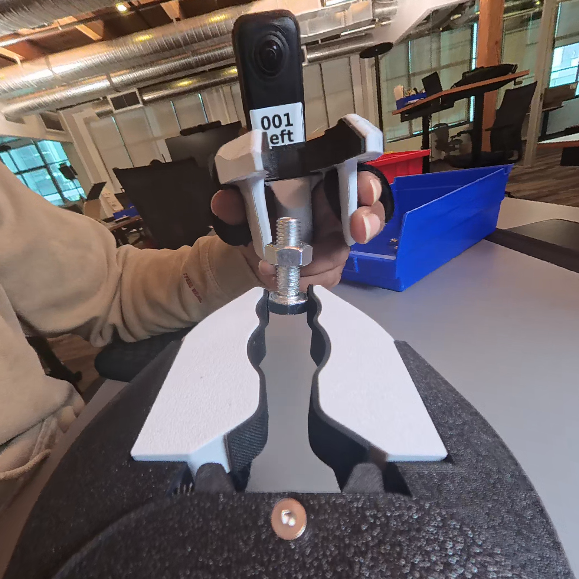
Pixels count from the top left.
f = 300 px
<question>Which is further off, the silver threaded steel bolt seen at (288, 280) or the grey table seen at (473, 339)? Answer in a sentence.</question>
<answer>The grey table is more distant.</answer>
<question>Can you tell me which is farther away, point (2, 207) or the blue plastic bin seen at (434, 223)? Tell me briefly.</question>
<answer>The blue plastic bin seen at (434, 223), by depth.</answer>
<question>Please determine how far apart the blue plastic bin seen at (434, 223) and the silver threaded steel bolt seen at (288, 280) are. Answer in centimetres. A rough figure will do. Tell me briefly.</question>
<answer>~33 centimetres</answer>
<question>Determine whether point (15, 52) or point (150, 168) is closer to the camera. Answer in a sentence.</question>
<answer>I'd say point (150, 168).</answer>
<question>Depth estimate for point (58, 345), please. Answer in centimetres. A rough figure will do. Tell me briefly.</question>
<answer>235 centimetres or so.</answer>
